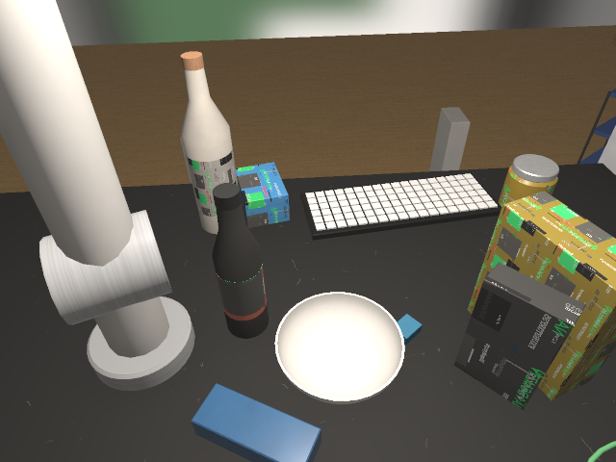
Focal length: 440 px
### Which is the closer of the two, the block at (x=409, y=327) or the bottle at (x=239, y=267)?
The bottle, I think.

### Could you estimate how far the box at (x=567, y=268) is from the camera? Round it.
I'd say 46 centimeters.

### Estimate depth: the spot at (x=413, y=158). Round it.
About 277 centimeters.

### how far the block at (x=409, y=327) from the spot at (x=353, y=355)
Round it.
The distance is about 9 centimeters.

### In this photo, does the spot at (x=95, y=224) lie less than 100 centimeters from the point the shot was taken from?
Yes

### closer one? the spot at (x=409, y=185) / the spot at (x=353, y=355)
The spot at (x=353, y=355), I think.

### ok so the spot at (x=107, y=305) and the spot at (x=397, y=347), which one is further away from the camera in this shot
The spot at (x=397, y=347) is further away.

